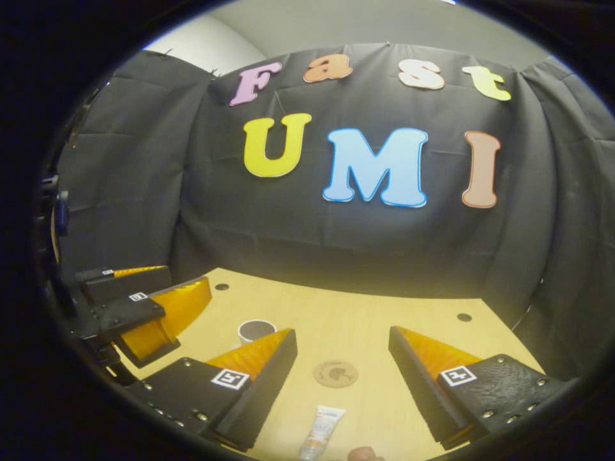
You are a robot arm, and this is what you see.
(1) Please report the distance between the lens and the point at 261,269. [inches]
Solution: 34 in
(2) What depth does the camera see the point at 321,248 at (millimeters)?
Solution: 764 mm
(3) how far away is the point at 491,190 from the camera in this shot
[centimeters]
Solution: 48 cm
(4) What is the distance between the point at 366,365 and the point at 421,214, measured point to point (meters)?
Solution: 0.54 m
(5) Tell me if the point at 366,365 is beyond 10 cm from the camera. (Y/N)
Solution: Y
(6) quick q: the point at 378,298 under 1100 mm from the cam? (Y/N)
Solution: Y
